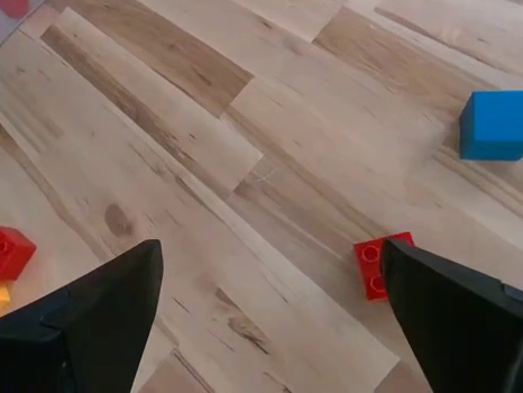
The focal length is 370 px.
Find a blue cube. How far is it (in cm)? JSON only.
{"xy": [501, 125], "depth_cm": 18.8}
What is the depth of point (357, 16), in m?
0.266
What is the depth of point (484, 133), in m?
0.190
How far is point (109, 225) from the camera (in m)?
0.281
